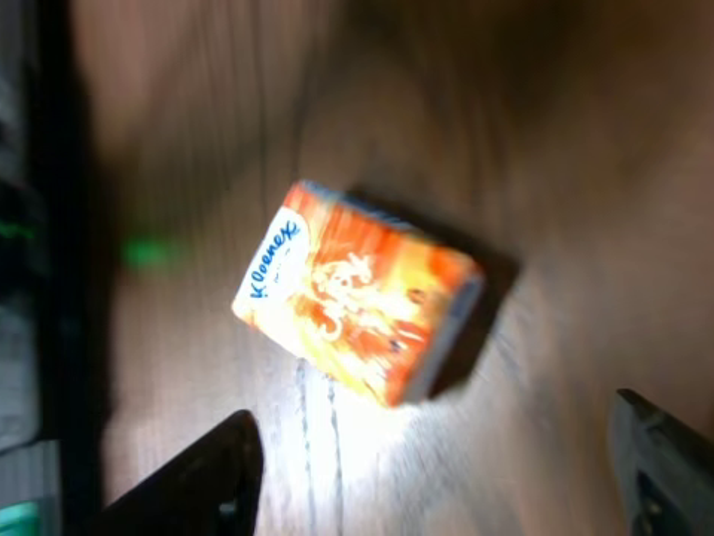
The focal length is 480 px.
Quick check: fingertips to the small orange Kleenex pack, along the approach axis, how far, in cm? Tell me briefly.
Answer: Looks like 6.3 centimetres.
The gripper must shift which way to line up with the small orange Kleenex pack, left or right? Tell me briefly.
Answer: The answer is left.
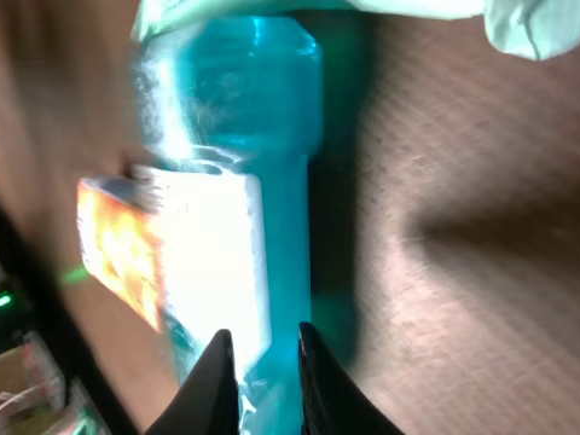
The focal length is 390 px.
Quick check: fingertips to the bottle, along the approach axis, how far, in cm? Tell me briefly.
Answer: Looks like 2.9 centimetres.
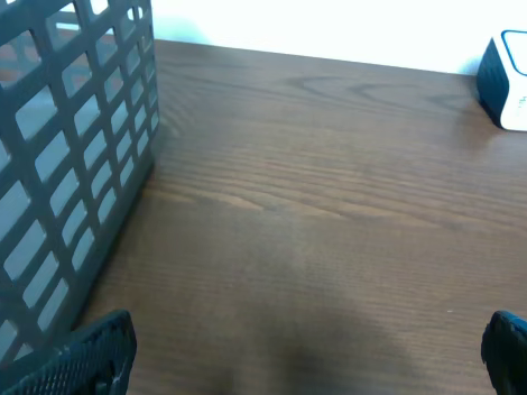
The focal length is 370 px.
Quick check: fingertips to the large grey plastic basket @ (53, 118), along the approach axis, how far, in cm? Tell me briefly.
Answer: Looks like 9.8 centimetres.
